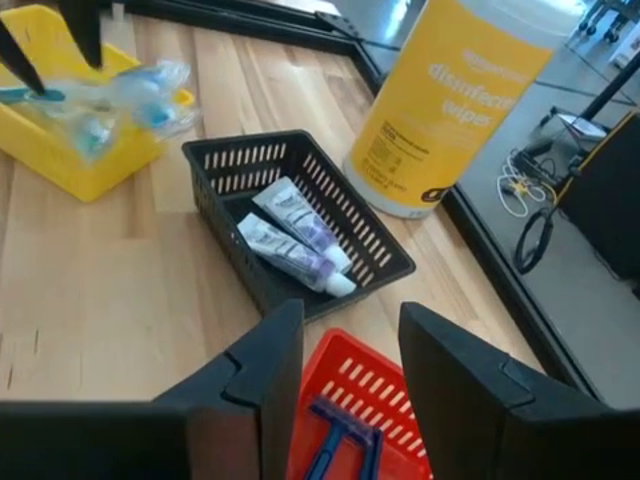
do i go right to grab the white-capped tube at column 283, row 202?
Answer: no
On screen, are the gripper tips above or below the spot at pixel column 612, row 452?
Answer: above
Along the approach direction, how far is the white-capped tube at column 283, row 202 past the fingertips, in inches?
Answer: 9.9 inches
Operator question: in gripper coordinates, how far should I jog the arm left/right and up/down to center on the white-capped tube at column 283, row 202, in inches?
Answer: left 1.6 inches, down 1.5 inches
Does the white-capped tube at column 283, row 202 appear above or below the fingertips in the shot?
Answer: above
